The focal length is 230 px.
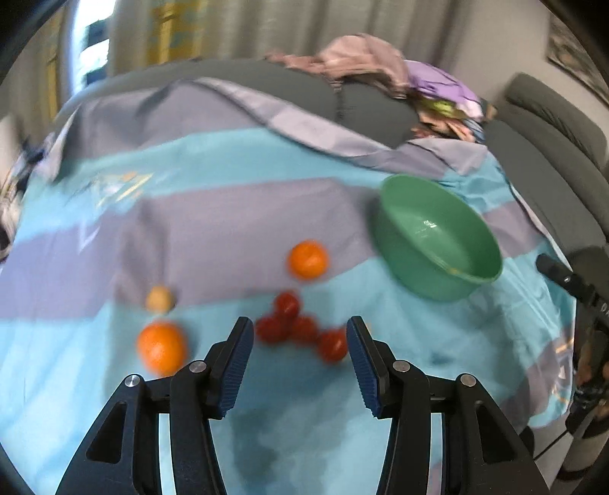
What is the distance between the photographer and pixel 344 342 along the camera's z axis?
19.0 cm

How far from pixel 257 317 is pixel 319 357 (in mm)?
72

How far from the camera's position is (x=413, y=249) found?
0.734 ft

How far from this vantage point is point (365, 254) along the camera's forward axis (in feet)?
0.86

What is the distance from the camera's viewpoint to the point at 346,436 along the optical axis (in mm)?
147

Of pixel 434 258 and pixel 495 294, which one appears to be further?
pixel 495 294

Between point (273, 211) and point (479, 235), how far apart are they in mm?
323

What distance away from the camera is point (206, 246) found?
0.851ft

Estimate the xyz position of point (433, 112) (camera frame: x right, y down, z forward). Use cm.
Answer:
(41.4, -47.1, 55.1)

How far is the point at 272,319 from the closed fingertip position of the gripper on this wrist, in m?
0.08

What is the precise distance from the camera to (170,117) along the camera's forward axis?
0.37 meters

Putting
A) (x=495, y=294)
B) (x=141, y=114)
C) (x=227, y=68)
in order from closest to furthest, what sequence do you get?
(x=495, y=294) → (x=141, y=114) → (x=227, y=68)

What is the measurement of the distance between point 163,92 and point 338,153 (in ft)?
1.34

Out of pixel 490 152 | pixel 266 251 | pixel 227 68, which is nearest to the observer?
pixel 266 251

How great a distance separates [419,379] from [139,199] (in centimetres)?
34.4

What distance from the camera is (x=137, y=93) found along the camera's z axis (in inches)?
11.50

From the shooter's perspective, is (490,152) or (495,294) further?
(490,152)

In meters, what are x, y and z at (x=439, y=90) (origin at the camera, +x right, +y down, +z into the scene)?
(0.374, -0.468, 0.433)

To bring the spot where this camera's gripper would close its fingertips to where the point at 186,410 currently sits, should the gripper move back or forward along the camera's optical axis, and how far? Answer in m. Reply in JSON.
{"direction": "back", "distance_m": 0.079}

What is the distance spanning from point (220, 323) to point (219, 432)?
10.4 cm

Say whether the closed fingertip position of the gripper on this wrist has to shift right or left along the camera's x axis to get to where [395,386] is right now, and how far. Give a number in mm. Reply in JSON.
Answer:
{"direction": "right", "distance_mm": 32}

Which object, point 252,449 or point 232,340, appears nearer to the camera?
point 232,340

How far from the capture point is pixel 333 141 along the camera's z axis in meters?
0.47

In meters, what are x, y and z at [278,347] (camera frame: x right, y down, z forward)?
(-0.023, 0.080, 0.204)

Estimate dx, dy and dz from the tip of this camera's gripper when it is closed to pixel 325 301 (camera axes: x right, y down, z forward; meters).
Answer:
(0.023, 0.009, 0.113)

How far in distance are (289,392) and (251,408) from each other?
0.114 ft

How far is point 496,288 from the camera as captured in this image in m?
0.31
